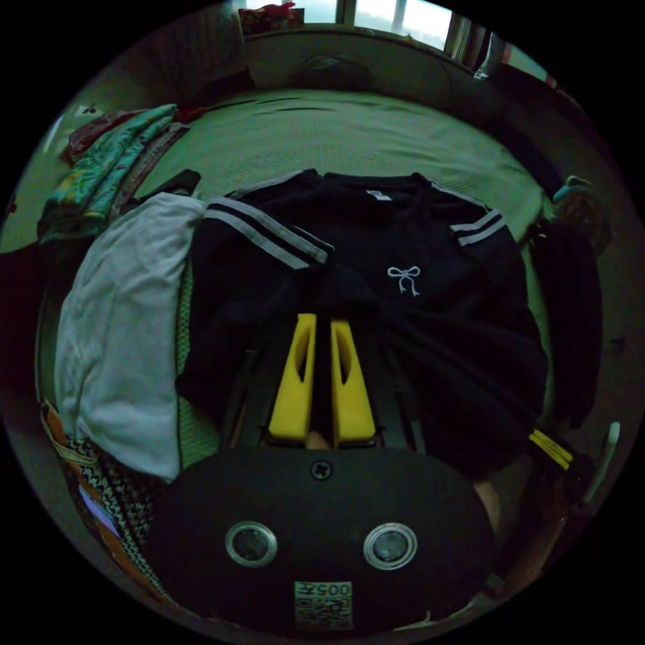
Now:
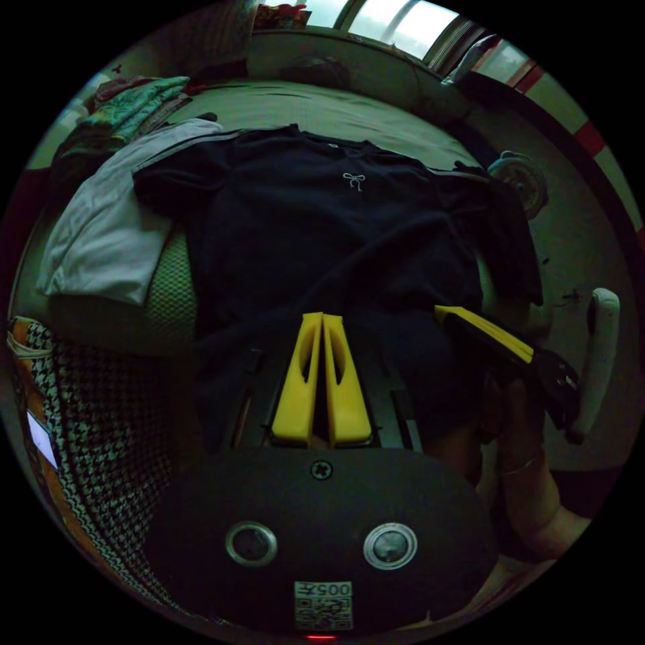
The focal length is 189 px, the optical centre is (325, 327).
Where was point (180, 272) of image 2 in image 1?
hidden
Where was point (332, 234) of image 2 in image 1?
hidden
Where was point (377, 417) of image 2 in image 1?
on the gripper
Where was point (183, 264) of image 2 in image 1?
hidden
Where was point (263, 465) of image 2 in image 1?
on the gripper
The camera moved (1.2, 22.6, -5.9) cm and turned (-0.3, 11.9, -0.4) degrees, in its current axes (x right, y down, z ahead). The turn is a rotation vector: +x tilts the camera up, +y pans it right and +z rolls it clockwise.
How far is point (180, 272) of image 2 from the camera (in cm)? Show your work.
Match in image 1: hidden, so can't triangulate
Depth ~ 18.1 cm
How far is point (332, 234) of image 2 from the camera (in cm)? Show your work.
Match in image 1: hidden, so can't triangulate
Depth ~ 22.1 cm
